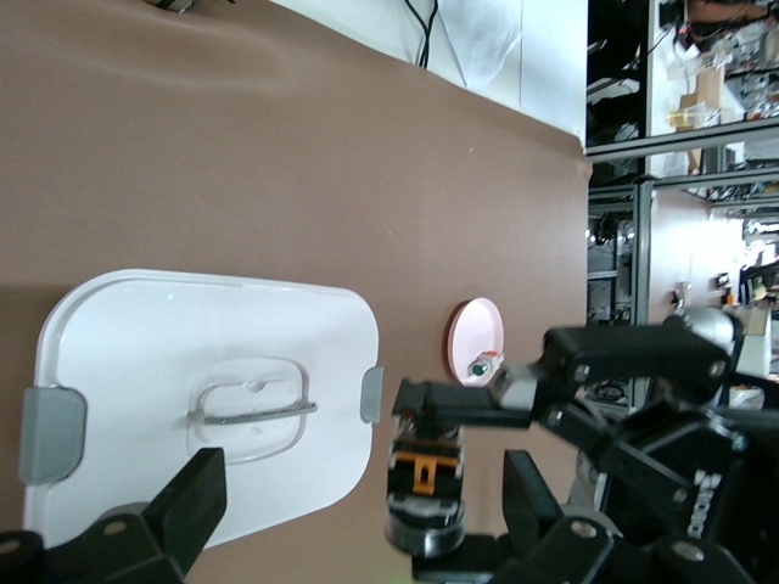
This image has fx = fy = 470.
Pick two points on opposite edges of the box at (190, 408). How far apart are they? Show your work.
True size ~ 33.6 cm
Edges: (23, 408), (380, 408)
Size in the image = 380 - 23 = 357 px
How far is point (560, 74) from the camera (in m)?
1.209
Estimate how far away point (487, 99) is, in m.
0.963
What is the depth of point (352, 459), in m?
0.529
